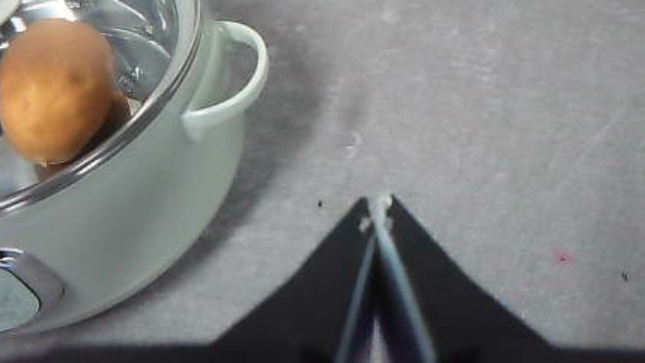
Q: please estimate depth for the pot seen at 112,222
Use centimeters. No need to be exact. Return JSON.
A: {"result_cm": 34}
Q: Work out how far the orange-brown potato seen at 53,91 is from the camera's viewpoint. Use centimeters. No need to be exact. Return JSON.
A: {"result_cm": 38}
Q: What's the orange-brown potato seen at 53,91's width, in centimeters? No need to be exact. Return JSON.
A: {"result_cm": 7}
